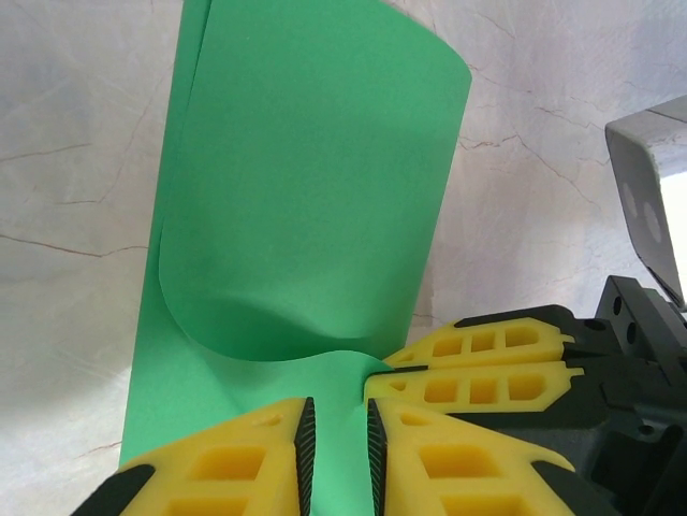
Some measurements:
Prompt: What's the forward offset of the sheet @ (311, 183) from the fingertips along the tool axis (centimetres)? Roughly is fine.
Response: Roughly 5 centimetres ahead of the tips.

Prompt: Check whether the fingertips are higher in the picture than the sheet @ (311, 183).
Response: No.

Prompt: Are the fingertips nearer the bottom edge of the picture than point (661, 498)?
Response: No.

